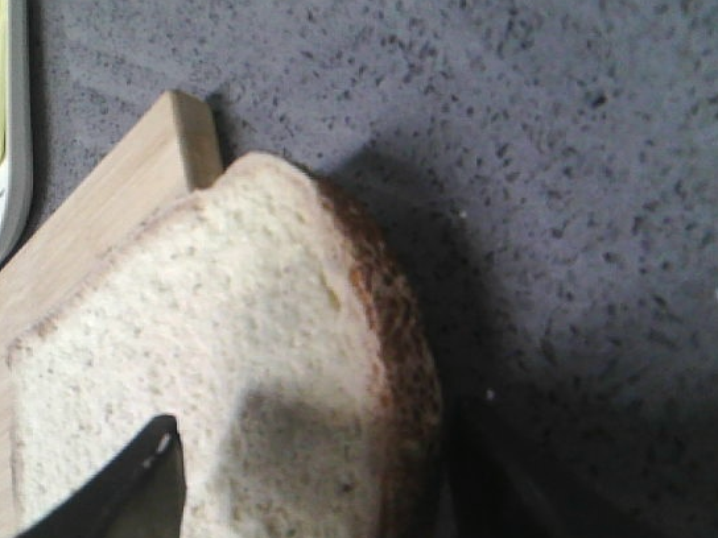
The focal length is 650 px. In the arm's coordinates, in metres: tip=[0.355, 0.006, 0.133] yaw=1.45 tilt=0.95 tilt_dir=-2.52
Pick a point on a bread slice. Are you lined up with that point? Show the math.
Bread slice: pixel (255, 315)
Going straight down, the gripper lands at: (325, 455)
Offset right in the image ~ -0.016 m
Offset up in the image ~ 0.028 m
Image right, in the arm's axes = (cos(yaw), sin(yaw)) = (cos(1.45), sin(1.45)) = (0.121, 0.993)
Image up, in the arm's axes = (-sin(yaw), cos(yaw)) = (-0.993, 0.121)
Move = offset right * image right + offset up * image up = -0.016 * (0.121, 0.993) + 0.028 * (-0.993, 0.121) = (-0.030, -0.012) m
Target = tip + move = (0.355, 0.006) + (-0.030, -0.012) = (0.325, -0.006) m
Length of the move = sqrt((-0.030)**2 + (-0.012)**2) = 0.032 m
Lined up (within 0.02 m)? 0.032 >= 0.02, so no
